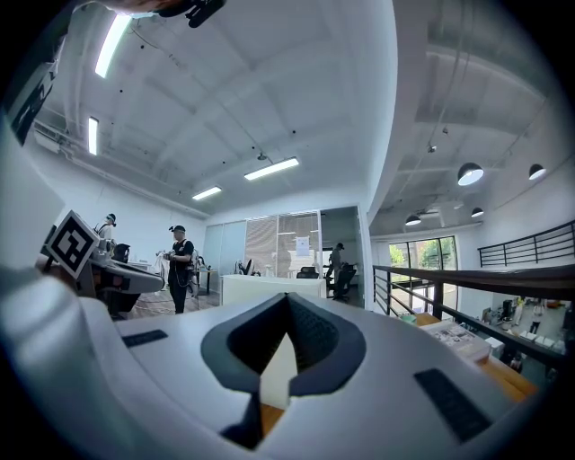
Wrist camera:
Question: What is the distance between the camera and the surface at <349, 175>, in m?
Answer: That's 3.00 m.

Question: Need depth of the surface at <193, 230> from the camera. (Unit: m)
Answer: 4.48 m, roughly.

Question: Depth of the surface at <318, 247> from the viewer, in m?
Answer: Maybe 2.97 m.

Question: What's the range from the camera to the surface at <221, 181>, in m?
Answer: Looks like 3.95 m.

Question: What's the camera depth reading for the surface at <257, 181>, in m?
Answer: The camera is 4.01 m from the surface at <257, 181>.

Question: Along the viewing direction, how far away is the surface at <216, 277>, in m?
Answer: Looks like 4.03 m.

